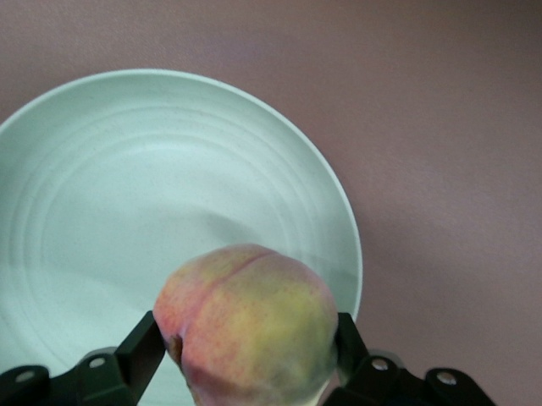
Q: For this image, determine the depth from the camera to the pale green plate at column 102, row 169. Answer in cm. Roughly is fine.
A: 19 centimeters.
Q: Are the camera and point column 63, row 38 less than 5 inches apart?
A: No
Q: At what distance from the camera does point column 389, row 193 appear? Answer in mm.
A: Depth: 204 millimeters.
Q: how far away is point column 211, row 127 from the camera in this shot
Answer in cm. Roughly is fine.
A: That's 19 centimeters.
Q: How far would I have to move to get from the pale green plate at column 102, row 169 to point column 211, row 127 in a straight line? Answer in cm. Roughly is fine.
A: It's about 7 centimeters.
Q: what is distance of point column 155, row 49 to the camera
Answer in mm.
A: Roughly 186 millimeters from the viewpoint.
